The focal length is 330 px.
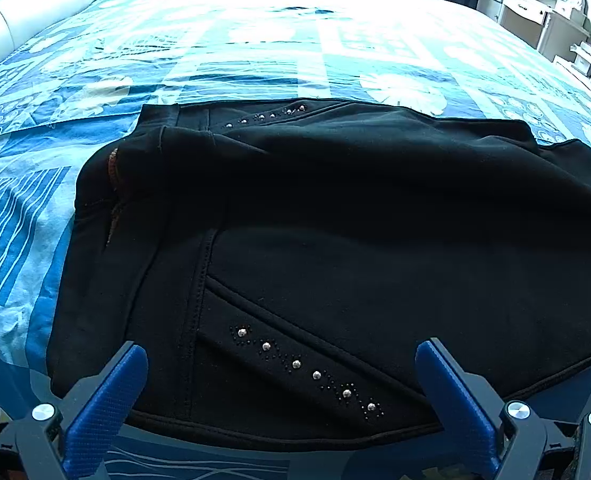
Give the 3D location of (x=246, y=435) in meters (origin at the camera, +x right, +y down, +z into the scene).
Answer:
(-0.025, 0.101, 0.147)

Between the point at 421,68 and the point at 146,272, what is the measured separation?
20.25 inches

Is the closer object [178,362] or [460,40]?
[178,362]

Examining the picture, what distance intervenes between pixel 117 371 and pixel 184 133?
0.607 feet

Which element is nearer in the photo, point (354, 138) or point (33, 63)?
point (354, 138)

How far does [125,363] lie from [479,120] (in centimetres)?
40.6

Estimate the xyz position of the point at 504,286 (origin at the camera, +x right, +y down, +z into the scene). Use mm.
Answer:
(155, 33, 206)

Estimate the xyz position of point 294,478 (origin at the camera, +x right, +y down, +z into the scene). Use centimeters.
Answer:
(0.1, 16.5, 18.4)

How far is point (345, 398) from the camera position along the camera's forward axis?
15.6 centimetres

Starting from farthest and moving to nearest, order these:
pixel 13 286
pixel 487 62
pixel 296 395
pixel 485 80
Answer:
pixel 487 62 > pixel 485 80 > pixel 13 286 > pixel 296 395

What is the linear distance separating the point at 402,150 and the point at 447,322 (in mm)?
131

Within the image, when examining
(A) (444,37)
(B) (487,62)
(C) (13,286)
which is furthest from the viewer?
(A) (444,37)

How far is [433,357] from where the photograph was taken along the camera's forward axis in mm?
101

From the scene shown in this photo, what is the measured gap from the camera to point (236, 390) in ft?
0.518

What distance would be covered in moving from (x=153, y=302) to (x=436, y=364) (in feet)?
0.503

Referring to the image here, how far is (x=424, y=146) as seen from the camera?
0.788ft

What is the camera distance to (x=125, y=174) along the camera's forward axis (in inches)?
8.72

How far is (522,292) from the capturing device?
0.667 ft

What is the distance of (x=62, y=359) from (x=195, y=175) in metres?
0.153

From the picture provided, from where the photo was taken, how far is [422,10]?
875mm

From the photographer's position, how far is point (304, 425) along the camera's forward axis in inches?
5.97

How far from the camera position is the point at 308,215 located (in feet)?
0.742

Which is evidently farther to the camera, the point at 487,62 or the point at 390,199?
the point at 487,62
